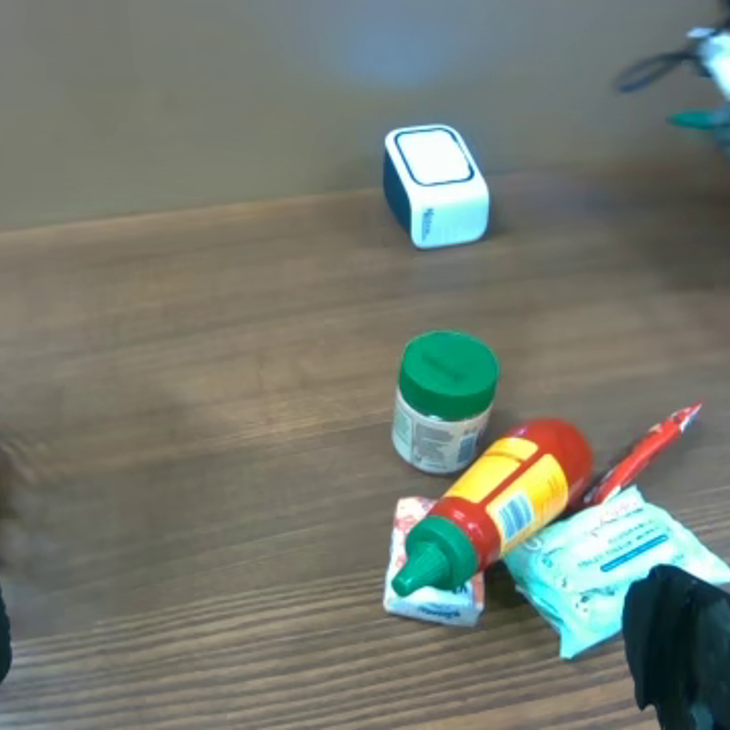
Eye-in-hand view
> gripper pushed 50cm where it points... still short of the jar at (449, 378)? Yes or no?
No
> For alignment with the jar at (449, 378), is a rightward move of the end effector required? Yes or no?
Yes
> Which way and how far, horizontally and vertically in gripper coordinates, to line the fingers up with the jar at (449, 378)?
Right: 8.1cm, then down: 12.7cm
